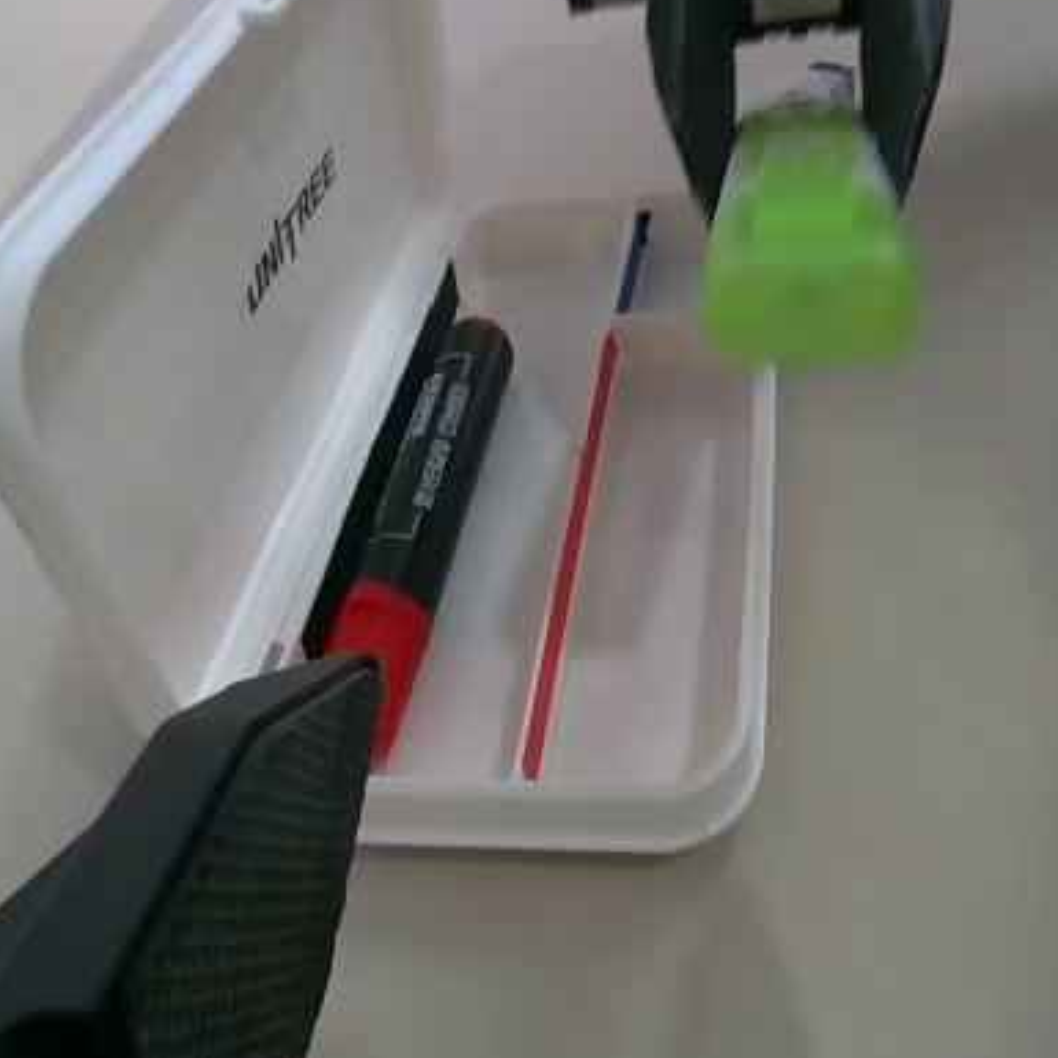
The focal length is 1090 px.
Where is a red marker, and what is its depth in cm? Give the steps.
Location: (391, 603)
Edge pixels: (376, 521), (453, 549)
Apparent span = sqrt((453 - 376)^2 + (549 - 521)^2) = 82 px
Real span ≈ 1.8 cm
Distance from the camera = focal length * real span / apparent span = 1090 * 1.8 / 82 = 23.9 cm
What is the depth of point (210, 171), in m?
0.183
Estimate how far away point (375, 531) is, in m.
0.234
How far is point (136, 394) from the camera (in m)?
0.171
